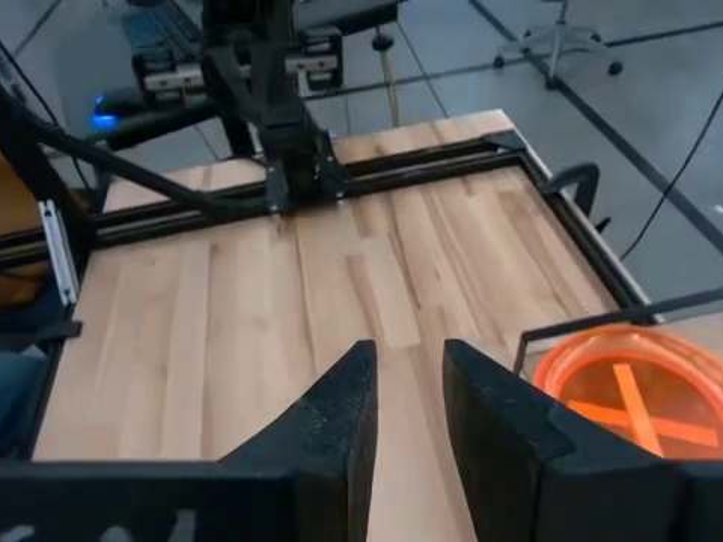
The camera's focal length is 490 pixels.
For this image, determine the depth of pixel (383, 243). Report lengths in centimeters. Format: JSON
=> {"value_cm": 73.4}
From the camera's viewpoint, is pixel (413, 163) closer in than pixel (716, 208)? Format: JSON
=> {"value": true}
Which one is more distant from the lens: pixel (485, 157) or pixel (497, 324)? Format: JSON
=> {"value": "pixel (485, 157)"}
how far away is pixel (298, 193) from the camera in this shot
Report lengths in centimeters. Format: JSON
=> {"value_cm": 80.2}
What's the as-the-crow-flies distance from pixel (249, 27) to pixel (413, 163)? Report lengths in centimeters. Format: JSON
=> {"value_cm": 45.8}
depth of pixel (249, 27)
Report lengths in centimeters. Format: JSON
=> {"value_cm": 43.2}
